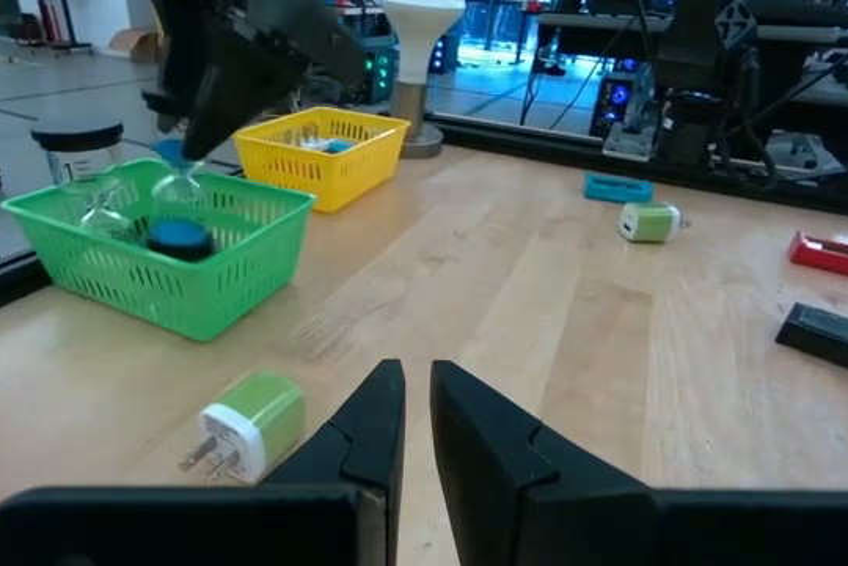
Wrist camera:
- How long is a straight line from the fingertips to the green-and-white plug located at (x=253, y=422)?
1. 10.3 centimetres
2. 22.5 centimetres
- 1
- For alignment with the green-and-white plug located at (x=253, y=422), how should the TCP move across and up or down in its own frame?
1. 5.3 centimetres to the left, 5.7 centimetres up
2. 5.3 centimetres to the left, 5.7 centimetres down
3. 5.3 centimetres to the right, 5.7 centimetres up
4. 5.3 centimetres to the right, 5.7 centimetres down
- 2
